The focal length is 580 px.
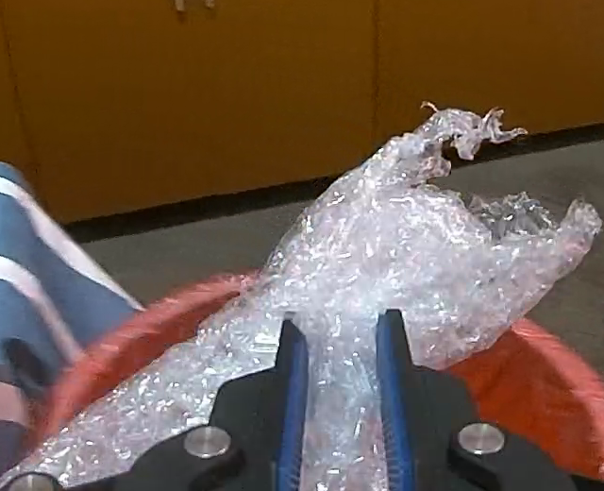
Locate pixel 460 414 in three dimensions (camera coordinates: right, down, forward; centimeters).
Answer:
(2.5, 2.8, 8.9)

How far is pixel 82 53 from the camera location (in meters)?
1.013

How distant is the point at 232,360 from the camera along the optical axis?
0.424ft

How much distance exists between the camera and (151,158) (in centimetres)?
117.6

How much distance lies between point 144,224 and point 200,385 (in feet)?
4.005

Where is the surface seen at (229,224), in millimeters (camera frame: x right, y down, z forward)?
(-161, -46, 1291)

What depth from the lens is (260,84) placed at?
45.38 inches

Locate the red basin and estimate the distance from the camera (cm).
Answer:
(573,395), 26.1 cm

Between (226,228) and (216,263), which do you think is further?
(226,228)

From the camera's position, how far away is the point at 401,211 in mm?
131

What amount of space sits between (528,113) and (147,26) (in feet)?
3.106

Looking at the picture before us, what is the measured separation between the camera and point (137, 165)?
46.31 inches

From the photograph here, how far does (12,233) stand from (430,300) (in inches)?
15.46

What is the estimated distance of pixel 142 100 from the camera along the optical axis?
3.613 feet

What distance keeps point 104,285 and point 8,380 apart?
248 mm

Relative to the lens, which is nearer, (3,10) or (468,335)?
(468,335)

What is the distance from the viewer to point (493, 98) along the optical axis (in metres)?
1.320
